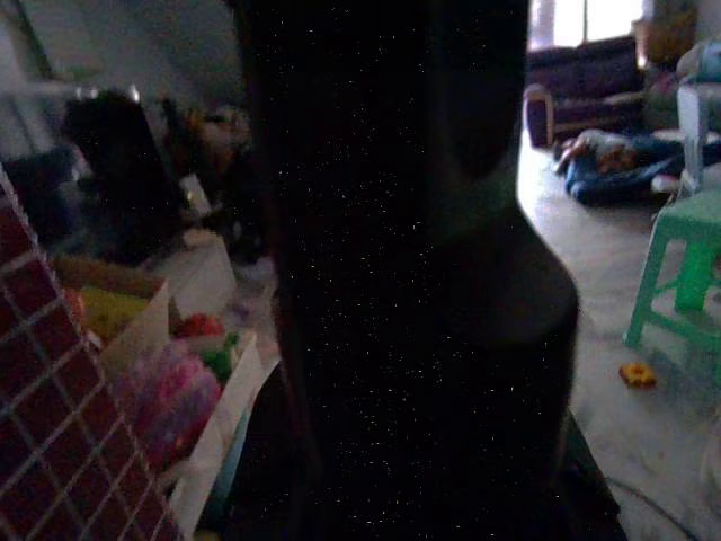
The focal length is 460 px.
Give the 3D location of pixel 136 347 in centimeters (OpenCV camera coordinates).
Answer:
(-42.3, 14.7, 85.9)

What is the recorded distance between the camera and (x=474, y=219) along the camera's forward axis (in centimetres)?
6.8

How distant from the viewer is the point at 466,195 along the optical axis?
2.67 inches

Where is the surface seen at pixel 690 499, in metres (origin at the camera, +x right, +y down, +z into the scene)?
(0.643, 0.454, 0.903)

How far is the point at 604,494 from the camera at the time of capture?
6.6 cm

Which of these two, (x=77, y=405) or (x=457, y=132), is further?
(x=77, y=405)

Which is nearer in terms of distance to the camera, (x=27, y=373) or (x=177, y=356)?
(x=27, y=373)

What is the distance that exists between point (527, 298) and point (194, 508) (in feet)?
2.603

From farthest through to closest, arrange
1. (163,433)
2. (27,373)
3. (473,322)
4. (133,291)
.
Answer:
(133,291), (163,433), (27,373), (473,322)

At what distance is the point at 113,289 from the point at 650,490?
1181mm

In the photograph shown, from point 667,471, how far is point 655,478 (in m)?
0.034

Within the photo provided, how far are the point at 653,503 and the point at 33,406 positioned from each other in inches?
41.76

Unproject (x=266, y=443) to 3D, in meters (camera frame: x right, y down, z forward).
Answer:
(-0.014, 0.026, 0.068)

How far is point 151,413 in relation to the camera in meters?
0.715

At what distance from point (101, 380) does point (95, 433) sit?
5.3cm

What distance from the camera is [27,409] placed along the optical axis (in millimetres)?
379

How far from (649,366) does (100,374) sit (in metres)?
1.304

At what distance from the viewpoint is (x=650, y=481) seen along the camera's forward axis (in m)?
0.949

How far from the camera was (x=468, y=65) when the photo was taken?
0.073 metres

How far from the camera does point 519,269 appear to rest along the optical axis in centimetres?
6.7

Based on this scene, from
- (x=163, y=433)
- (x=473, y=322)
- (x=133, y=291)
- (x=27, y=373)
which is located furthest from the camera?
(x=133, y=291)

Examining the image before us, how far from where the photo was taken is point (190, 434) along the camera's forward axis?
2.476ft

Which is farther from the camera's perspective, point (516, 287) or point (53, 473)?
point (53, 473)
